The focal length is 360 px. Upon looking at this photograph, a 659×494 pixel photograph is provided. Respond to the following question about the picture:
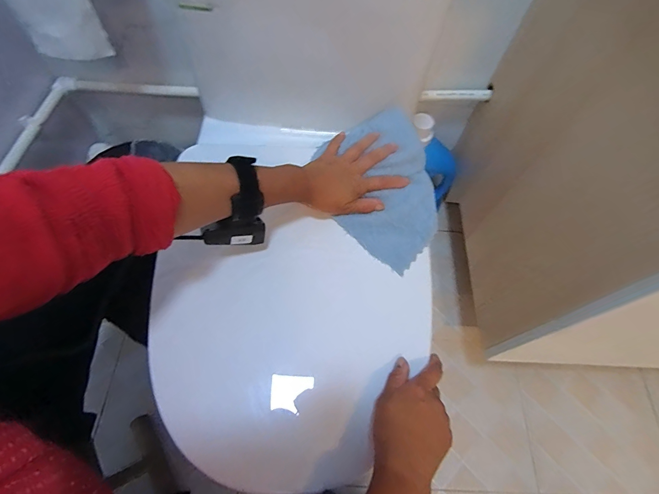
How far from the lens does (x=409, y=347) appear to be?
1.366ft

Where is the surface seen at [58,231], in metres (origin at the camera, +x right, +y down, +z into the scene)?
(-0.183, -0.011, 0.243)

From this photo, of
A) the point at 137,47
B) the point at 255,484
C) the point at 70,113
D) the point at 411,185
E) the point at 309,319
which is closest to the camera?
the point at 255,484

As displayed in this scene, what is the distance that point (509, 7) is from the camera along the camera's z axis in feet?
1.994

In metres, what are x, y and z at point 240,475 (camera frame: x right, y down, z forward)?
(-0.091, 0.235, 0.370)

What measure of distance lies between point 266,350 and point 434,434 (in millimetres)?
203

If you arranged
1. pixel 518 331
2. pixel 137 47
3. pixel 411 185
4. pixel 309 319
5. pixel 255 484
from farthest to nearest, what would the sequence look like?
1. pixel 137 47
2. pixel 518 331
3. pixel 411 185
4. pixel 309 319
5. pixel 255 484

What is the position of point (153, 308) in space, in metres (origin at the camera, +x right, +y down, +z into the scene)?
(-0.209, 0.073, 0.428)

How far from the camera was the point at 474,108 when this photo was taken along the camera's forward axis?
801 mm

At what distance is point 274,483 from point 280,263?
0.237 m

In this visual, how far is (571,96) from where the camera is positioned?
493mm

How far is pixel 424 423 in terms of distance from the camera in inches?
13.28

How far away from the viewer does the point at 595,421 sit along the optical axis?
0.805 meters

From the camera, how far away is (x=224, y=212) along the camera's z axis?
0.365 m

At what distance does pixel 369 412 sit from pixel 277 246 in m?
0.220

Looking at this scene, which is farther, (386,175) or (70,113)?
(70,113)

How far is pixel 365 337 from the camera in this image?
0.424 metres

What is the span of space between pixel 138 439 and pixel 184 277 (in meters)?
0.507

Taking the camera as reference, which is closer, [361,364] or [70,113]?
[361,364]

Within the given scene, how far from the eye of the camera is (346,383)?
403mm

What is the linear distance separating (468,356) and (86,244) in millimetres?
832

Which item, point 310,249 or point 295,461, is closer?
point 295,461

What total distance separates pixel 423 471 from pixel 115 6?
822 mm
